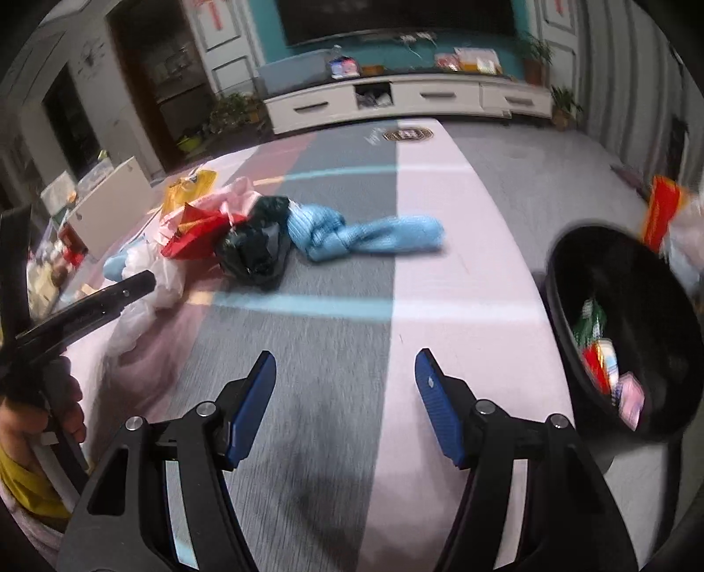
closest between the spot at pixel (235, 111) and the spot at pixel (171, 400) ... The spot at pixel (171, 400)
depth reading for the spot at pixel (535, 335) ... 14.6 centimeters
measured distance the spot at pixel (171, 400) to the spot at pixel (521, 117) ... 232.9 centimeters
the spot at pixel (535, 335) → the spot at pixel (400, 430) length ... 10.6 centimeters
camera range to the spot at pixel (400, 430) ... 13.0 centimeters
camera range to the spot at pixel (521, 117) ... 141.8 centimeters
3D distance between the spot at pixel (235, 111) and the spot at pixel (130, 309) ... 201.5 centimeters
the spot at pixel (130, 309) depth estimate ... 18.5 centimeters
